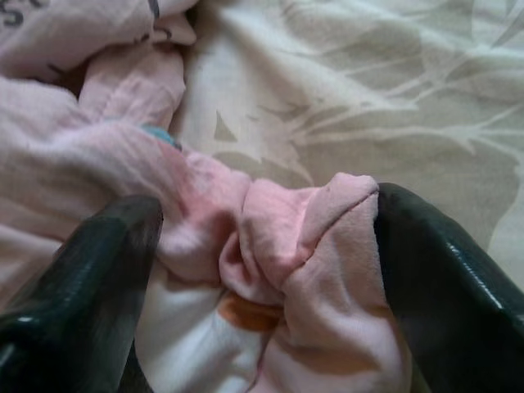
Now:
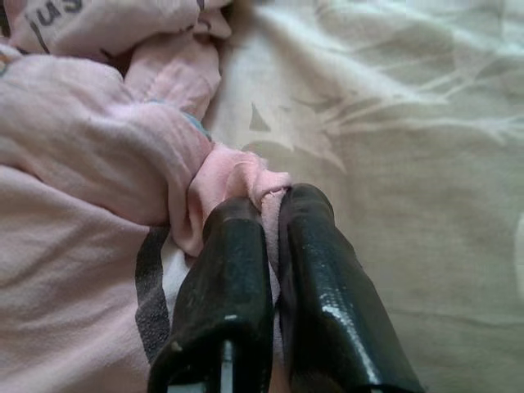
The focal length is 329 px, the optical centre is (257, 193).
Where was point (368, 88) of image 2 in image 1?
[335, 95]
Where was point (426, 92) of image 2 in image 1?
[395, 97]
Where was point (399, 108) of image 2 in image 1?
[367, 115]
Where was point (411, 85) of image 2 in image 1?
[379, 90]
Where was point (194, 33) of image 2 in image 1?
[152, 42]
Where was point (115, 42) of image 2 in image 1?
[64, 57]
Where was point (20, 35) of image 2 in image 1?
out of view
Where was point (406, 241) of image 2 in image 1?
hidden
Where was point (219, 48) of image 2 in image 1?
[184, 55]
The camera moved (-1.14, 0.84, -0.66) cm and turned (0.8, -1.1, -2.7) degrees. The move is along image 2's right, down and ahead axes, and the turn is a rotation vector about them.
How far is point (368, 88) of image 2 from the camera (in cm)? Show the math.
Same point in image 1: (335, 95)
Lens distortion: small
Corrected for the turn = (335, 95) rotated by (-0.8, 1.1, 2.7) degrees = (346, 103)
Shift in x = 346 - 368 = -22 px
Pixels from centre = 346 - 257 = 89 px
Depth = (focal length * move right - pixels from centre * move ahead) / shift = (329 * (-1.14) - 89 * (-0.66)) / (-22) = (-375.06 - (-58.74)) / (-22) = -316.32 / (-22) = 14.4 cm
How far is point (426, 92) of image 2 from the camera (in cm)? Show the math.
Same point in image 1: (395, 97)
Lens distortion: small
Corrected for the turn = (395, 97) rotated by (-0.8, 1.1, 2.7) degrees = (406, 108)
Shift in x = 406 - 426 = -20 px
Pixels from centre = 406 - 257 = 149 px
Depth = (focal length * move right - pixels from centre * move ahead) / shift = (329 * (-1.14) - 149 * (-0.66)) / (-20) = (-375.06 - (-98.34)) / (-20) = -276.72 / (-20) = 13.8 cm
